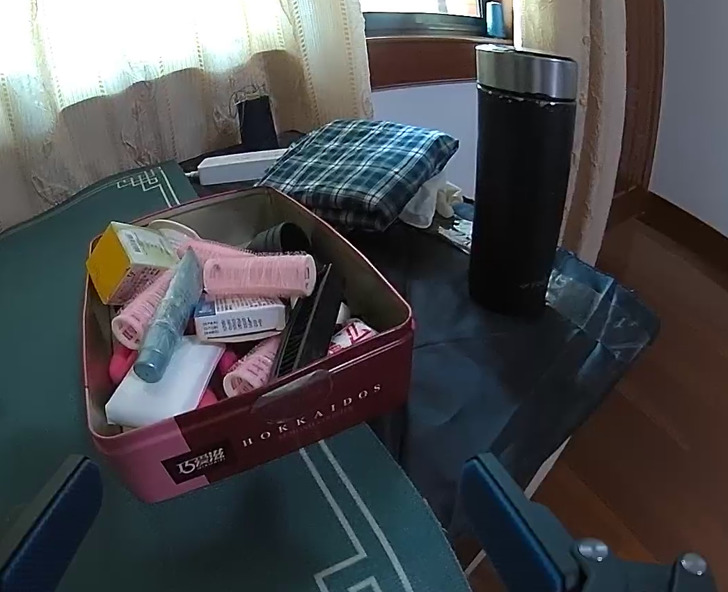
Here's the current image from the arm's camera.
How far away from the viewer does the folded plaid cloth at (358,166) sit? Approx. 0.409 m
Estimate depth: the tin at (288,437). Approx. 0.212 m
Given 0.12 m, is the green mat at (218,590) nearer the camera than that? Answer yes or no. No
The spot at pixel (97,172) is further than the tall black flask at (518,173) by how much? Approx. 0.327 m
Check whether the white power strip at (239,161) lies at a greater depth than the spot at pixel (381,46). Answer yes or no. No
